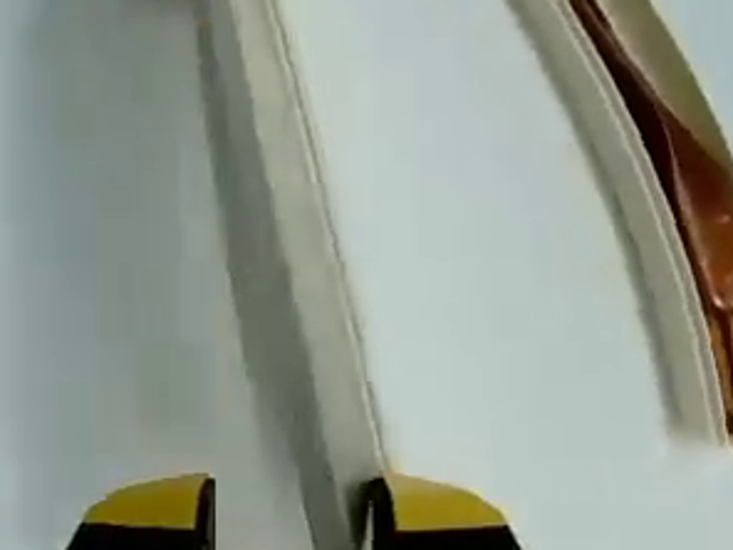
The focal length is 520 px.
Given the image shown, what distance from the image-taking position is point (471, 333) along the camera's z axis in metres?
0.15

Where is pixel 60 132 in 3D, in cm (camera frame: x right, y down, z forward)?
(-9.5, -4.5, 13.9)

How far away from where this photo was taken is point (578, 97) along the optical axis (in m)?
0.17

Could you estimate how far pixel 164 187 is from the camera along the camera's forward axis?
0.464 feet

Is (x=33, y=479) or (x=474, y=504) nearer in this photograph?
(x=474, y=504)

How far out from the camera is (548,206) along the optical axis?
6.35 inches

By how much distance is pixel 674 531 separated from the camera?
14.6 cm

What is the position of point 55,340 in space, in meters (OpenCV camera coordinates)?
(-0.085, 0.019, 0.125)

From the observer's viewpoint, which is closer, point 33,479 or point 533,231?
point 33,479

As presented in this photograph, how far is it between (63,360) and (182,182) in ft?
0.20

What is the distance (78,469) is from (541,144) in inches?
6.83

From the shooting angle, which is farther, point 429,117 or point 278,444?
point 429,117

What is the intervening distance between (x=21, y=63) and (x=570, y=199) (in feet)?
0.64

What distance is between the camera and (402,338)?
0.471ft

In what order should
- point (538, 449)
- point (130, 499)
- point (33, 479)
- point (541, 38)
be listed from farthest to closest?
point (541, 38)
point (538, 449)
point (33, 479)
point (130, 499)

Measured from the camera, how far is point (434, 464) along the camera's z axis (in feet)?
0.45

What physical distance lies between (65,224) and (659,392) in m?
0.20

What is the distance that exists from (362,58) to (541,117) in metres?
0.07

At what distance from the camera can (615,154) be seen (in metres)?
0.16

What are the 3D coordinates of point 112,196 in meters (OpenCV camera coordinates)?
(-0.073, -0.023, 0.138)

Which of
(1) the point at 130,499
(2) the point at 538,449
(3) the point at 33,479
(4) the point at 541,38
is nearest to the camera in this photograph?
(1) the point at 130,499

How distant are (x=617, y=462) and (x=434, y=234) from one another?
0.10 m

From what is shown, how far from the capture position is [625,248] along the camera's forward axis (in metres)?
0.16
